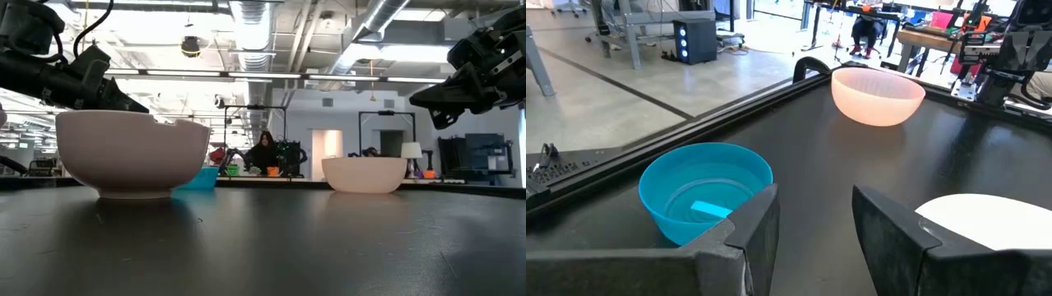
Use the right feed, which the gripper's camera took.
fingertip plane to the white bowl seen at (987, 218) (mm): 72
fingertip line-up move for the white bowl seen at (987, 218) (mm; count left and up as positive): [-136, -60]
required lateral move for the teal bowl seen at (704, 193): left
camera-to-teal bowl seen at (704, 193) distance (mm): 301
